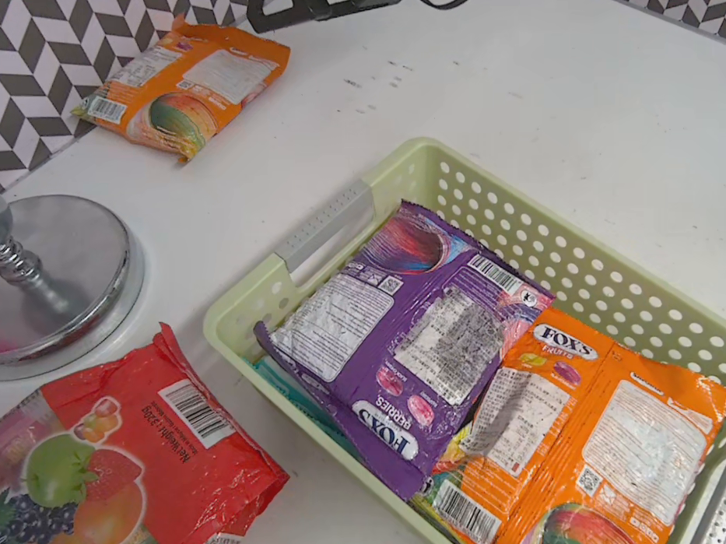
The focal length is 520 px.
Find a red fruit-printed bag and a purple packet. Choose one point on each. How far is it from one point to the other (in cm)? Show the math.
Red fruit-printed bag: at (76, 512), depth ≈ 27.9 cm
Purple packet: at (399, 328), depth ≈ 32.2 cm
Offset in the image plane ≈ 19.4 cm
Depth offset = 32.2 - 27.9 = 4.3 cm
Total distance = sqrt(offset in the image plane^2 + depth offset^2) = sqrt(19.4^2 + 4.3^2) = 19.9 cm
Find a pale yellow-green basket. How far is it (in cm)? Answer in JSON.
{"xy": [657, 310], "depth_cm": 35.5}
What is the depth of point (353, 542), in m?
0.33
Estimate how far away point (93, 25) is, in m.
0.48
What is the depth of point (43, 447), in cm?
29.2
